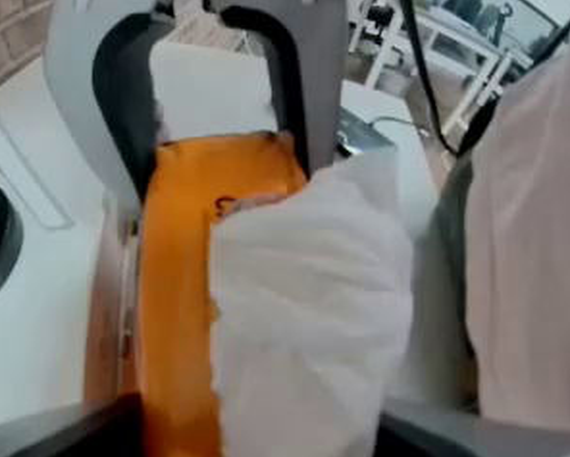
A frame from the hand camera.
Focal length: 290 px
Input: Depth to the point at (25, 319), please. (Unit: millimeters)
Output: approximately 140 mm
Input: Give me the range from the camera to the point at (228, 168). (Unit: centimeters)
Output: approximately 11.0 cm
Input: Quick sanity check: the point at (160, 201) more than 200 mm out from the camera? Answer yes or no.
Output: no
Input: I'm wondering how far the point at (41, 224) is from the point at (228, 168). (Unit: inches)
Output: approximately 7.4 in
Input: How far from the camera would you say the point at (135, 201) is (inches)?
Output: approximately 4.4 in
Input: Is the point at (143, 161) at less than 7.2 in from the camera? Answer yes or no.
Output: yes
